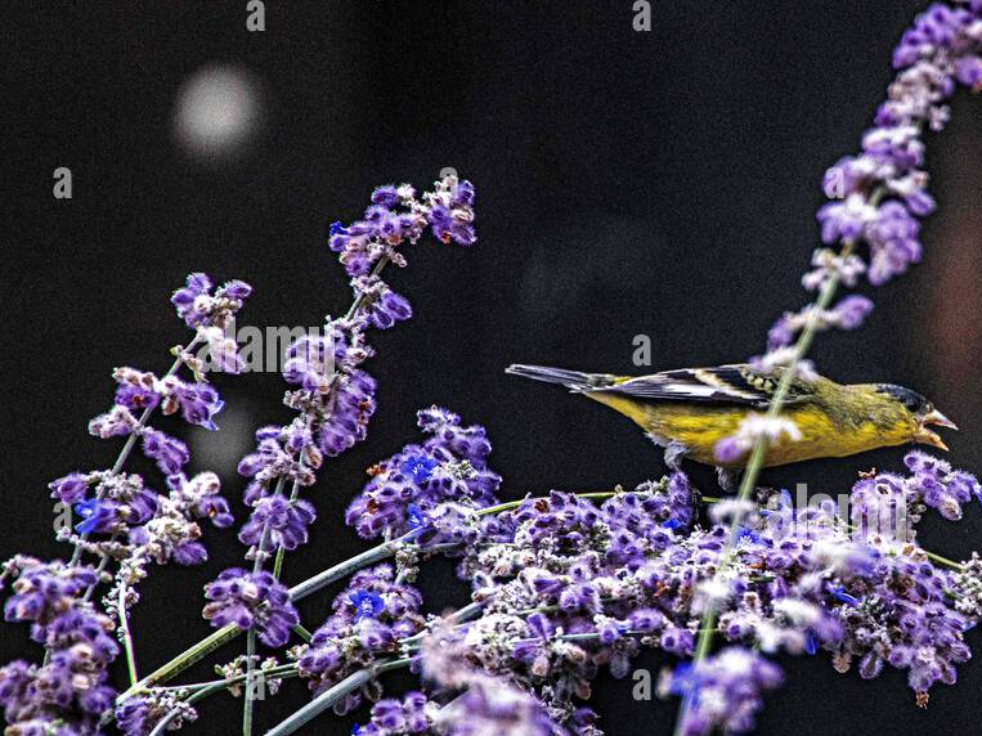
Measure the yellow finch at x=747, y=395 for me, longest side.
Roughly 0.117 metres.

